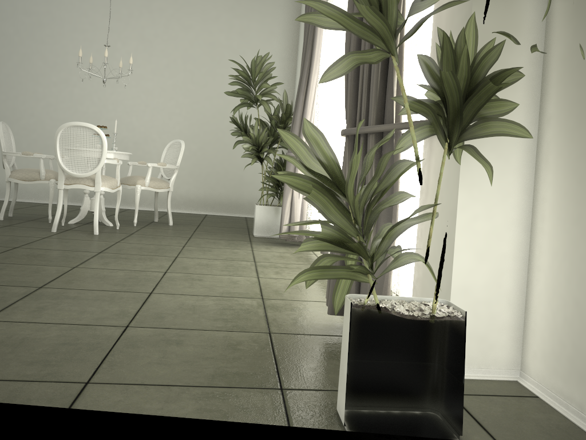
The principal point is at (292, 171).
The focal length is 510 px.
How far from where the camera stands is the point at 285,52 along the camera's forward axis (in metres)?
8.27

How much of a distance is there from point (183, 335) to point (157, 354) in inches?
9.6

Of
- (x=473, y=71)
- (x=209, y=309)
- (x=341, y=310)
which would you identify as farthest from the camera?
(x=209, y=309)

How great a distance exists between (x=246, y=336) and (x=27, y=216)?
4696 mm

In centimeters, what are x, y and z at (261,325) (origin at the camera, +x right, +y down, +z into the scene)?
(-15, 71, 236)

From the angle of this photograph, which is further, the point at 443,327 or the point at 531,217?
the point at 531,217

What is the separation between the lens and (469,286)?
191cm

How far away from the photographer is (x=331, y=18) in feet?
5.51

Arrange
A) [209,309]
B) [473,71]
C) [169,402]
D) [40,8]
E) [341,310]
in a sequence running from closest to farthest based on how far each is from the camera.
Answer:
[169,402], [473,71], [341,310], [209,309], [40,8]

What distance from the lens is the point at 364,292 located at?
2.27 meters

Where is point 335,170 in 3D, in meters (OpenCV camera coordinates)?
(0.13, -0.01, 1.58)

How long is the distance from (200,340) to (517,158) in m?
1.45

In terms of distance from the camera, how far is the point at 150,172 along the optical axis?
19.3ft

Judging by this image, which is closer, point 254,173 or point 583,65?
point 583,65

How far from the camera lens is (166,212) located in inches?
307

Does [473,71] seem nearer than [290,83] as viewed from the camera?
Yes

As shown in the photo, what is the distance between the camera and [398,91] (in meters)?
2.31

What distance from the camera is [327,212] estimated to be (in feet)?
4.96

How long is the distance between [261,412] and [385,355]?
414 millimetres

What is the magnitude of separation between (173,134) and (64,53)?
6.82 ft

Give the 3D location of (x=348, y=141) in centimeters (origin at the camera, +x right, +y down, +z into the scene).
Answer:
(26, -15, 239)

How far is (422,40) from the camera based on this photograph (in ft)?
10.5

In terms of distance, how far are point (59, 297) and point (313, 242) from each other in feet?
5.57
